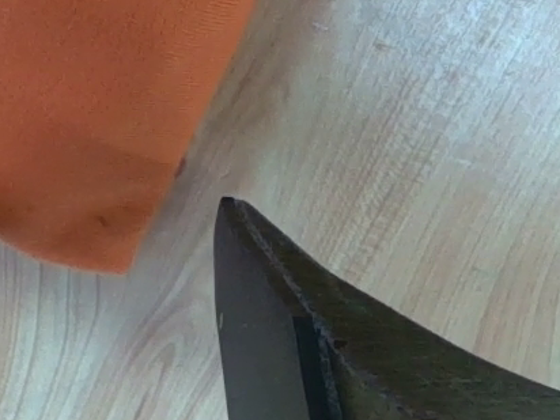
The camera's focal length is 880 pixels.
Let me know the depth of point 415,84. In m, please.
=> 0.153 metres
What is the Euclidean distance between point 477,3 and point 254,197 (m)?
=> 0.050 metres
Point 284,79 closer than point 135,318? Yes or no?
=> yes
How far off is point 254,197 from whoever took this picture (m)?
=> 0.163 metres
Check: point 443,261 nearer than 0.099 metres to camera? Yes or no?
=> no
